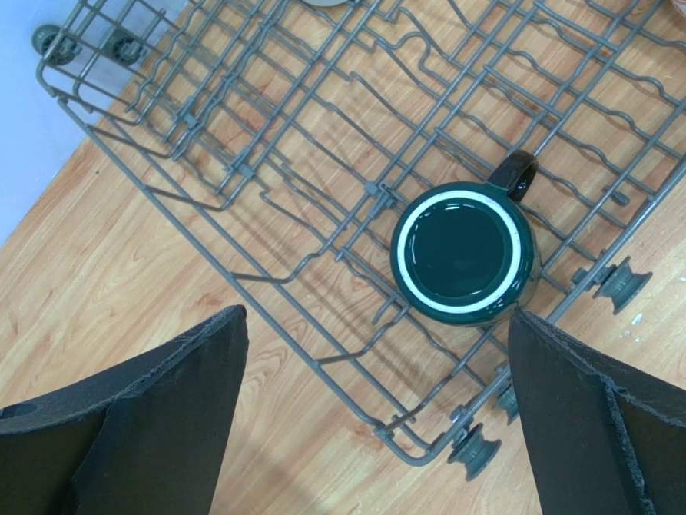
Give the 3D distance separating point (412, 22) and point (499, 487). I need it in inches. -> That's roughly 14.3 inches.
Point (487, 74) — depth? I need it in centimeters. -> Somewhere near 37.6 centimeters.
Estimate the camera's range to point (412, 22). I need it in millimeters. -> Roughly 407 millimeters from the viewpoint.
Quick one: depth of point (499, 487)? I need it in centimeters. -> I'd say 33.8 centimeters.
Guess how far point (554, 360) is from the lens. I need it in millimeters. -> Point (554, 360) sits about 105 millimeters away.
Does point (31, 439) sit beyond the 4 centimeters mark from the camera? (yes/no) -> Yes
